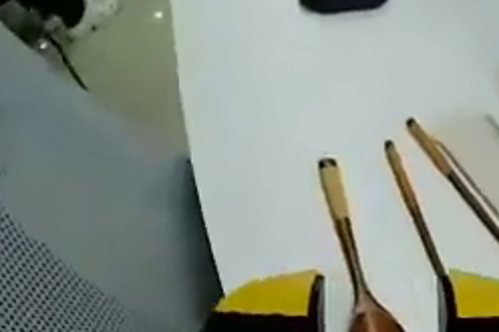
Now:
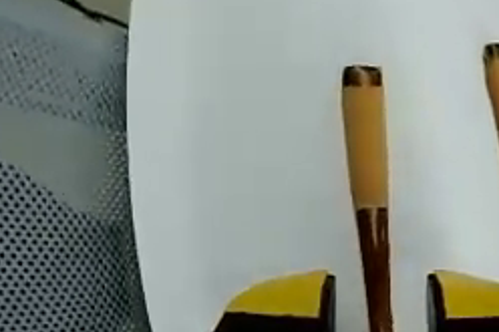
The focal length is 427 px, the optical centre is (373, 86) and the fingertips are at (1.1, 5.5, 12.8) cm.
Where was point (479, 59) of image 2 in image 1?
[382, 149]
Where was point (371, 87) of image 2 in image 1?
[332, 168]
